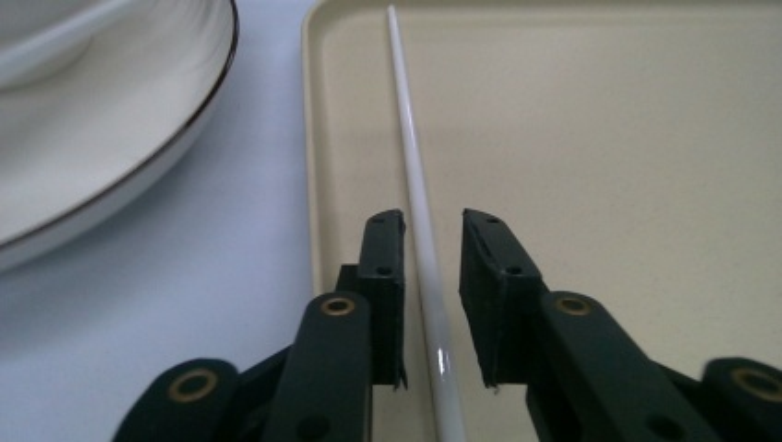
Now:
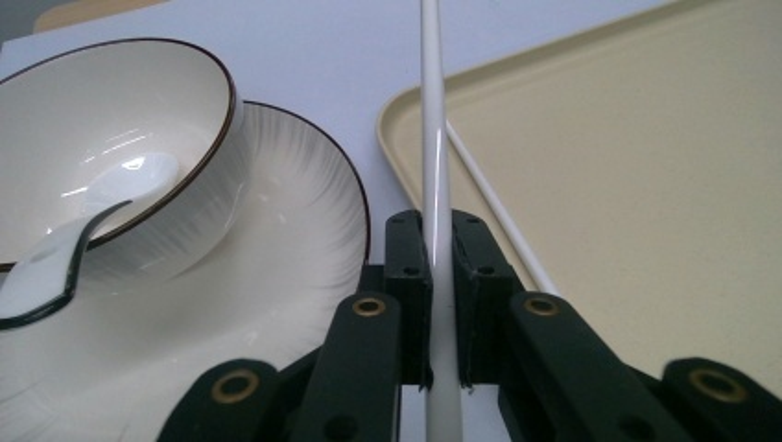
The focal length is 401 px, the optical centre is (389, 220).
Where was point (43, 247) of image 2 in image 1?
out of view
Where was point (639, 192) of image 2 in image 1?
[591, 177]
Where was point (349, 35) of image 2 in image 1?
out of view
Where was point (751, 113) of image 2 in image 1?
[761, 128]
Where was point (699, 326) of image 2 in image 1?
hidden
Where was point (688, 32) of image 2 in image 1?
[718, 27]
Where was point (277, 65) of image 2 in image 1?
out of view
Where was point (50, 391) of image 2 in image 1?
out of view
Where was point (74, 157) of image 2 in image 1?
out of view
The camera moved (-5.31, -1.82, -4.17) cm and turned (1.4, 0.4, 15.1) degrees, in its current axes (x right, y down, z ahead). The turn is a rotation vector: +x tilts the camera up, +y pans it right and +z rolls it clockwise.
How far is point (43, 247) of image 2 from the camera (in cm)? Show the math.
Match in image 1: out of view, so can't triangulate
Depth by eye ≈ 10.6 cm
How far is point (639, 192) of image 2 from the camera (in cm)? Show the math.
Match in image 1: (591, 177)
Lens distortion: small
With the camera's turn undone = (591, 177) rotated by (-1.4, -0.4, -15.1) degrees = (570, 137)
Parallax in x = 570 − 639 = -69 px
Pixels from centre = 570 − 389 = 181 px
Depth = (focal length × move right − pixels from centre × move ahead) ÷ parallax = (401 × (-5.31) − 181 × (-4.17)) ÷ (-69) = (-2129.31 − (-754.77)) ÷ (-69) = -1374.54 ÷ (-69) = 19.9 cm
